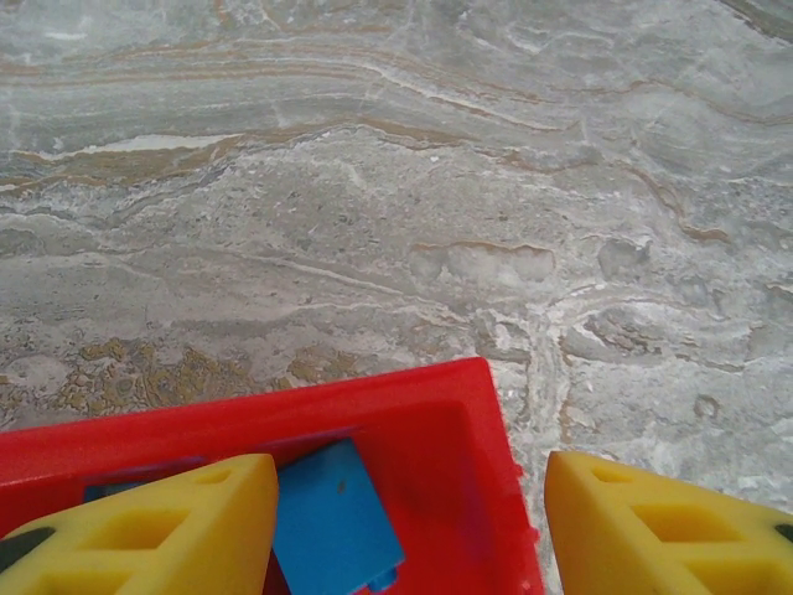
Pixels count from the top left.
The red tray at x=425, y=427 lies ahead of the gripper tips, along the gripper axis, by 2 centimeters.
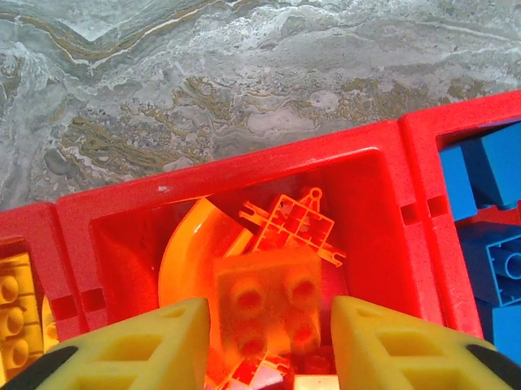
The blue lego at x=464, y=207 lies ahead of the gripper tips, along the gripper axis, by 5 centimeters.
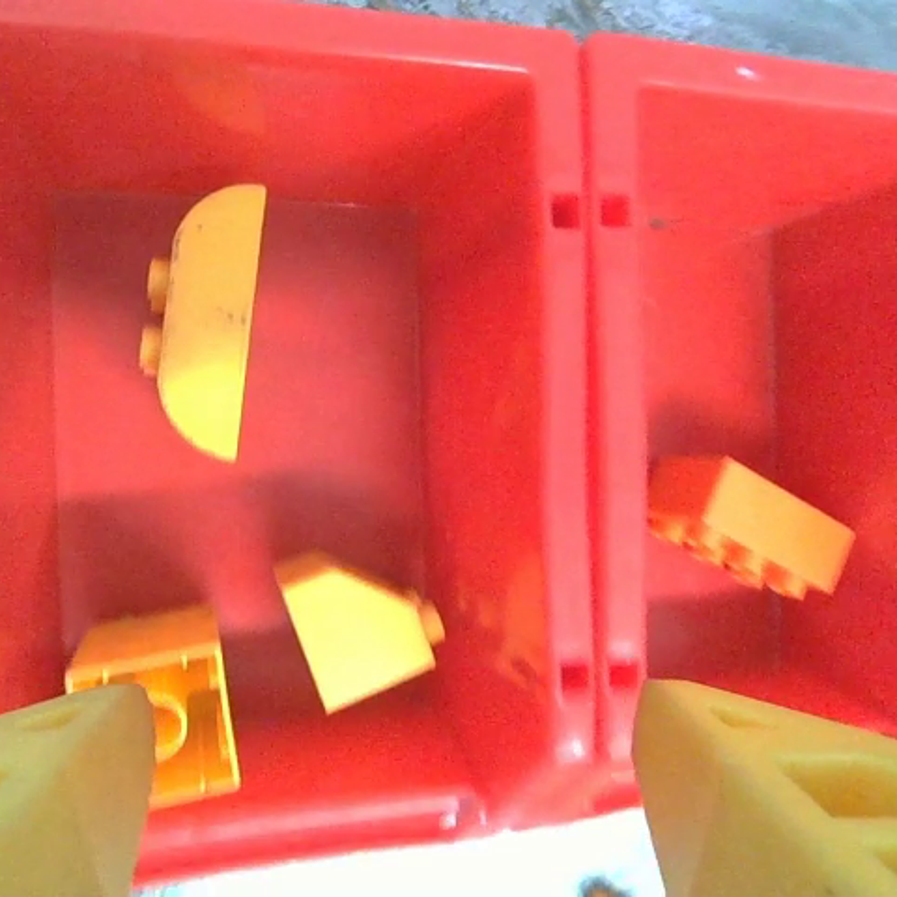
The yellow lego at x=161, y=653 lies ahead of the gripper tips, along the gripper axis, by 5 centimeters.
